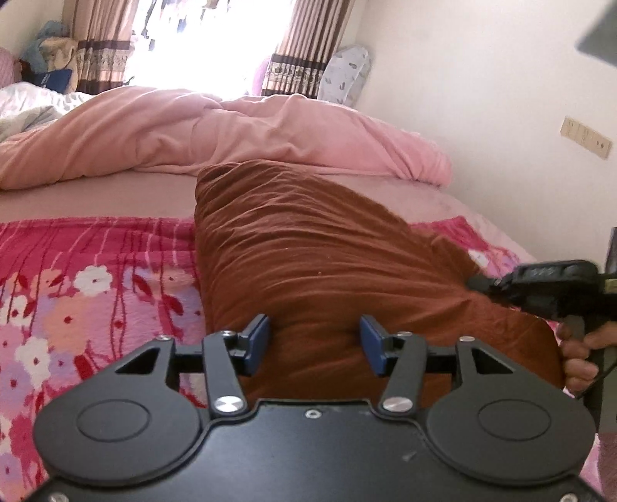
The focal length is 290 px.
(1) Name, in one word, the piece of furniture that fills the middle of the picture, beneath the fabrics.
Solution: Bed
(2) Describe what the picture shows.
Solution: A brown piece of fabric lies on a bed with a pink floral cover, with a black gripper in the foreground, another device held by a hand at the right, and a bright curtained window behind.
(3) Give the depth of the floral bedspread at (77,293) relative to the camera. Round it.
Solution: 22 cm.
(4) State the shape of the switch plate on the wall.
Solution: A rectangle
